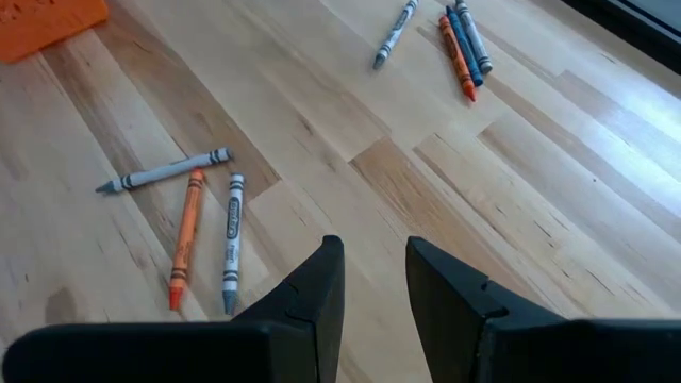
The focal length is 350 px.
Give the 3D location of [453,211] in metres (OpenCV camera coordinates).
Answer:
(0.073, 0.013, 0.236)

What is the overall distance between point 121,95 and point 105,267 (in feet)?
0.458

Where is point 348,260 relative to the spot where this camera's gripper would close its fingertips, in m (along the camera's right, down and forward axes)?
(-0.010, 0.025, 0.111)

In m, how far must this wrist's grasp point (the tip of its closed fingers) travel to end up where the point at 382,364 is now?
0.118

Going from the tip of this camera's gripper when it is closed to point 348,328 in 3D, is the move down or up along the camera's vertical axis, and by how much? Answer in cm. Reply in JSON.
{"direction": "down", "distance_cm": 6.2}

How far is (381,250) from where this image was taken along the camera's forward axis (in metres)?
0.223

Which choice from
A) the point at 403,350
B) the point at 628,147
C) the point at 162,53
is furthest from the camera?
the point at 162,53

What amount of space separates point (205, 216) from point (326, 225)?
81 mm

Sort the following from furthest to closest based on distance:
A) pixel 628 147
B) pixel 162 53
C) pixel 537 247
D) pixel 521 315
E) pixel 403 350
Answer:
pixel 162 53
pixel 628 147
pixel 537 247
pixel 403 350
pixel 521 315

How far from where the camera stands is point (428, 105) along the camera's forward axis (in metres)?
0.273

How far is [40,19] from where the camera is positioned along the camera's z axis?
27.5 centimetres

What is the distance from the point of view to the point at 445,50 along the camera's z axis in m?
0.298

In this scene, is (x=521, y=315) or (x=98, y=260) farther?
(x=98, y=260)

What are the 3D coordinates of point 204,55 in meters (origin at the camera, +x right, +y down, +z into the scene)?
(-0.121, -0.116, 0.289)

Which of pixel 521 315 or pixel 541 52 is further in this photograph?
pixel 541 52

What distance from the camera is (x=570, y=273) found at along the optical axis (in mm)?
220

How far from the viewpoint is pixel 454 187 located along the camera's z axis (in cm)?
24.3

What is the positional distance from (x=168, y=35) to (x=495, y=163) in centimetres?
29.4

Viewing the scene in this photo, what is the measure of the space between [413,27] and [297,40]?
0.105 metres

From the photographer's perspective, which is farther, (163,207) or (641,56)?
(641,56)

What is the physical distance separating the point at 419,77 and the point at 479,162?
3.49 inches

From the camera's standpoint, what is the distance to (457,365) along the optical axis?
6.9 cm

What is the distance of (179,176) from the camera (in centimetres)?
24.2

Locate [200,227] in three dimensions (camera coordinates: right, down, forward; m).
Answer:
(-0.097, 0.023, 0.227)

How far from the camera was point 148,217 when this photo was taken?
228mm

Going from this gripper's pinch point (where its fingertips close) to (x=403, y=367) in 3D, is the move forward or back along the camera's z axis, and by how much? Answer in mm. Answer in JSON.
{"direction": "forward", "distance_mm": 86}

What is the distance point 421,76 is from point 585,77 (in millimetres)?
141
